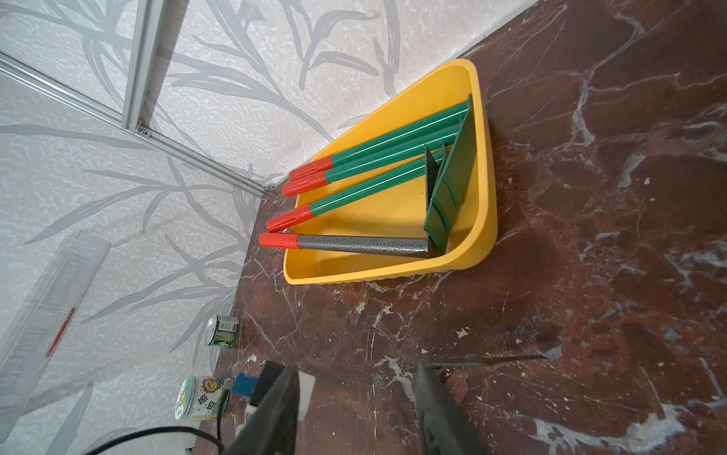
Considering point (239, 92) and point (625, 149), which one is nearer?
point (625, 149)

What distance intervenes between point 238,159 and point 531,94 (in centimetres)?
77.1

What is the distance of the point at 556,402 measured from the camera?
0.667 ft

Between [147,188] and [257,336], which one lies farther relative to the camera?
[147,188]

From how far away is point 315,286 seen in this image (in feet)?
1.615

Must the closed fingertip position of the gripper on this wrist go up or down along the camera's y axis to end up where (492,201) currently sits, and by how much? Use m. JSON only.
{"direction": "up", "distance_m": 0.075}

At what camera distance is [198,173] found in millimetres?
814

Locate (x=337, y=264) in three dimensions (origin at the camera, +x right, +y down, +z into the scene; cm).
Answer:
(-3.1, 5.9, 45.4)

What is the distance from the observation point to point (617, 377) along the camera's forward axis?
0.609 ft

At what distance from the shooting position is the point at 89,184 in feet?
2.103

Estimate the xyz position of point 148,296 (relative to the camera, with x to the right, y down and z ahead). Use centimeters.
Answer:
(-54.9, 16.8, 68.0)

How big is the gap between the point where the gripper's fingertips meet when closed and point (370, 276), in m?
0.199

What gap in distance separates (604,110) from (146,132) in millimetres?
969

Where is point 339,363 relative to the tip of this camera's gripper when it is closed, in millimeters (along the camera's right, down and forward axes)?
(-24, 137, 287)

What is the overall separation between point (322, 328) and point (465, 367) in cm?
24.7

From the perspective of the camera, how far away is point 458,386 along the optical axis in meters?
0.257

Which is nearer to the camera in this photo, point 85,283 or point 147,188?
point 85,283

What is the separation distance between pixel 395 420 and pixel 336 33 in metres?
0.556

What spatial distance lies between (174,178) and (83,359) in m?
0.466

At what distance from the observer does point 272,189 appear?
0.846 metres

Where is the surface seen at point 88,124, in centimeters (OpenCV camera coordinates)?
(-69.3, -25.4, 66.2)

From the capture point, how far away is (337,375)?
37.6 cm

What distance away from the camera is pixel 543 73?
302 mm

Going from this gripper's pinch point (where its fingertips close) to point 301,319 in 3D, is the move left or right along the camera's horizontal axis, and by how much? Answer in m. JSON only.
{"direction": "left", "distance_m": 0.103}

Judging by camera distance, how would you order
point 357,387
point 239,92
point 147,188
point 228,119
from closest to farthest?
point 357,387, point 239,92, point 228,119, point 147,188

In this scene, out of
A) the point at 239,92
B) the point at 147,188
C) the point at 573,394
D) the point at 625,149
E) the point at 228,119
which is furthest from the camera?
the point at 147,188

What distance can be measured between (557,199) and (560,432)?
0.185m
